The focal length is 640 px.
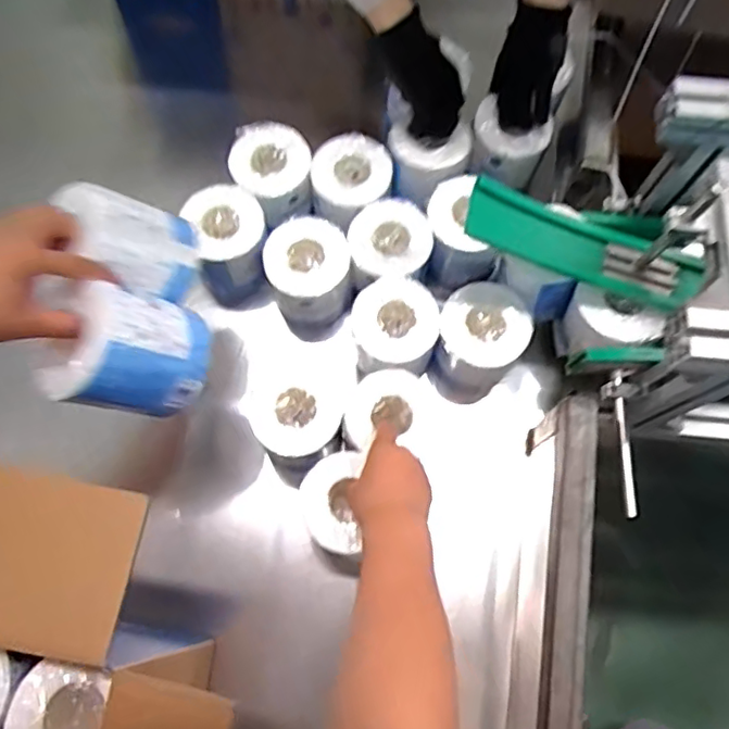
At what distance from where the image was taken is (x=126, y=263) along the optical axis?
53.5 cm

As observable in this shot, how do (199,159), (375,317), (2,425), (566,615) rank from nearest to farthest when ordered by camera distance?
(566,615) < (375,317) < (2,425) < (199,159)

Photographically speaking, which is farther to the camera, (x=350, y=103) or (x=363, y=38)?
(x=350, y=103)

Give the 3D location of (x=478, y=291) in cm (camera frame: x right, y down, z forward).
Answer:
(12.7, -8.3, 70.7)

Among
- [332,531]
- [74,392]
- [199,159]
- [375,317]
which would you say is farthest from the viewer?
[199,159]

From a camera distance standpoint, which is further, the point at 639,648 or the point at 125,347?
the point at 639,648

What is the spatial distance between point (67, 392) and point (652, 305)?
1.857 feet

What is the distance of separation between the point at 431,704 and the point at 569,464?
0.309 metres

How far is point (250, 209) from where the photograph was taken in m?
0.732

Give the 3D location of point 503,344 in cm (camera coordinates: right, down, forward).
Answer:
(15.2, -2.3, 69.6)

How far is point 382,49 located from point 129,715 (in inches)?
39.62

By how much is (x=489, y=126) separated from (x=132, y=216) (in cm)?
47.1

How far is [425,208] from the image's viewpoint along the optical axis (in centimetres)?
75.0

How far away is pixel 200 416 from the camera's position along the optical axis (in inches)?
38.27

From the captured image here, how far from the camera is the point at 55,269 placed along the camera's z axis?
49.1 centimetres

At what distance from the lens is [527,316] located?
70.0 centimetres

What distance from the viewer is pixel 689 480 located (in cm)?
139.1

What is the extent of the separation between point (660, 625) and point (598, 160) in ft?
3.612

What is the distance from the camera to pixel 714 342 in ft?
1.639

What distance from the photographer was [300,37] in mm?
1012

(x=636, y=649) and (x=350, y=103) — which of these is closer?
(x=350, y=103)

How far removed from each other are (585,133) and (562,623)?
527 millimetres

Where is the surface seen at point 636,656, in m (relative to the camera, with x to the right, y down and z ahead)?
(0.566, 0.604, 1.379)
